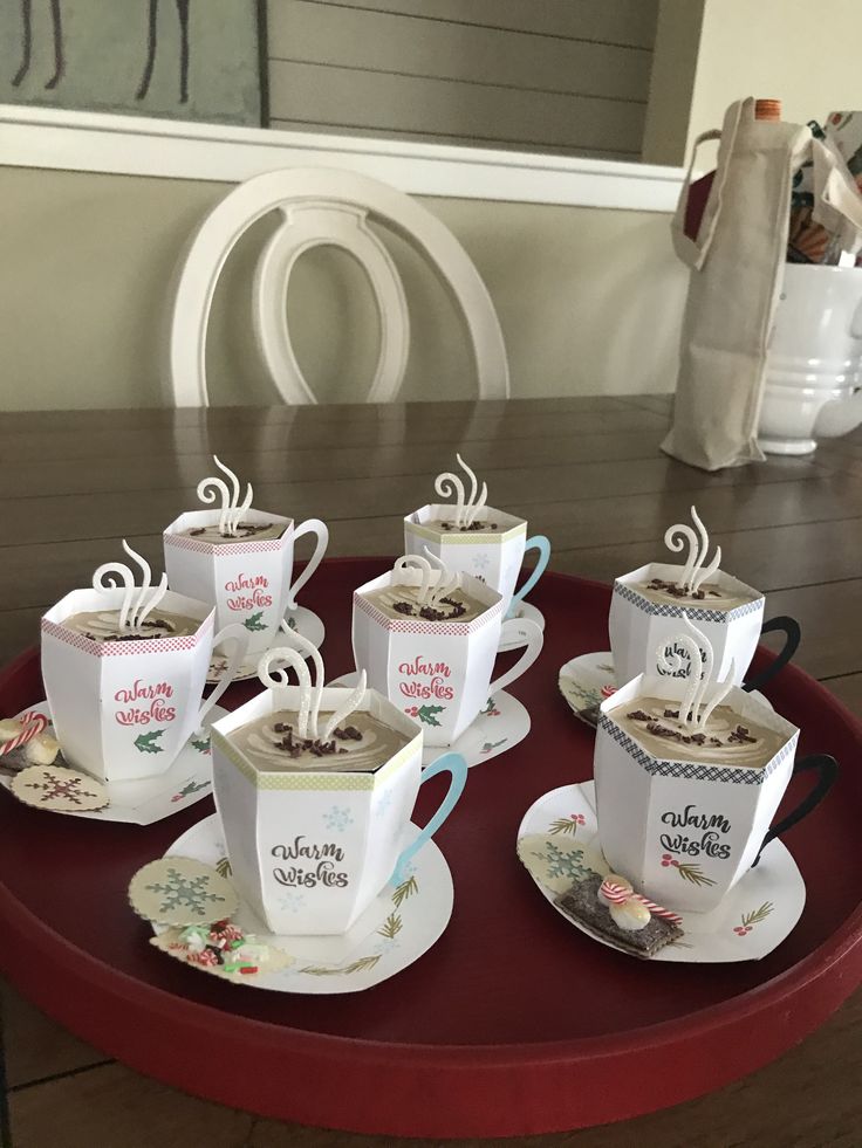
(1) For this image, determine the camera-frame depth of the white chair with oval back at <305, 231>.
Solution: 181.7 centimeters
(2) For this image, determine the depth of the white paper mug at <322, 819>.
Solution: 65.2 centimeters
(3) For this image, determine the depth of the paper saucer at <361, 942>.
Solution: 66.7 centimeters
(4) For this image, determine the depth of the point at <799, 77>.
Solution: 238.7 centimeters
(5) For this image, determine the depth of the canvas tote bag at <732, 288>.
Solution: 144.7 centimeters
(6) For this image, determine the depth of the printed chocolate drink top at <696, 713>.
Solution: 73.5 centimeters
